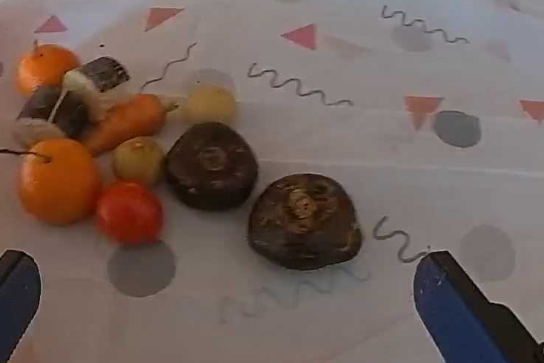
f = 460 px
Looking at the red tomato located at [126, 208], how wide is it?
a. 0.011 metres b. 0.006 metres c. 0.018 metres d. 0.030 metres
d
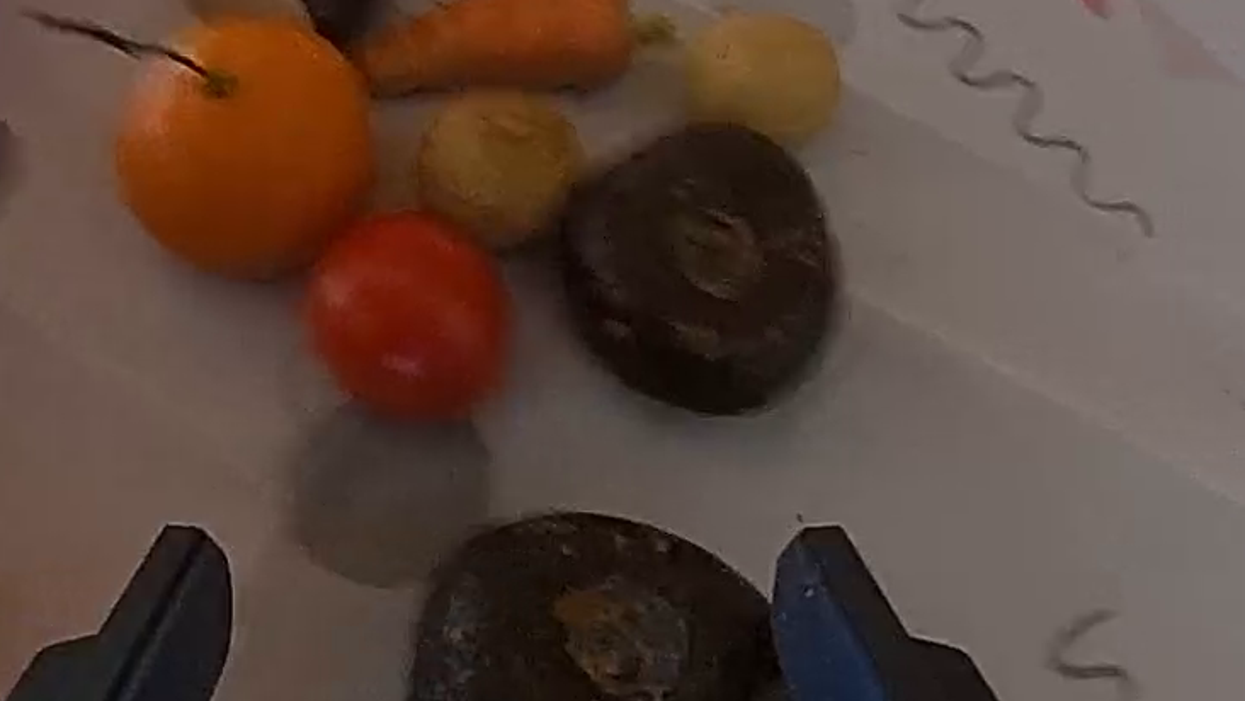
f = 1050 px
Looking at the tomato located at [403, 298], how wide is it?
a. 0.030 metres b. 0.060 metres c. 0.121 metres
a
